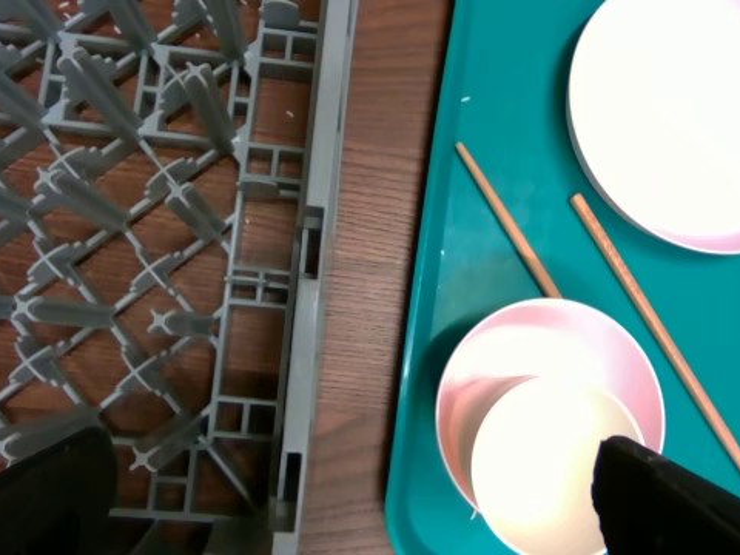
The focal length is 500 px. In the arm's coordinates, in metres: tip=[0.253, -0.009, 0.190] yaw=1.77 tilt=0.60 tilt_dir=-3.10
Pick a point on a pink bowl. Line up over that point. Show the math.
Pink bowl: pixel (546, 336)
Spot straight below the gripper: (320, 383)
Offset right in the image ≈ 0.123 m
Offset up in the image ≈ 0.026 m
Image right, in the arm's axes = (cos(yaw), sin(yaw)) = (cos(1.77), sin(1.77)) = (-0.198, 0.980)
Image up, in the arm's axes = (-sin(yaw), cos(yaw)) = (-0.980, -0.198)
Move = offset right · image right + offset up · image up = 0.123 · (-0.198, 0.980) + 0.026 · (-0.980, -0.198) = (-0.050, 0.115) m
New position = tip + move = (0.253, -0.009) + (-0.050, 0.115) = (0.203, 0.106) m
Length of the move = √((-0.050)² + 0.115²) = 0.125 m
Lined up to begin with (within 0.02 m)? 0.125 ≥ 0.02, so no
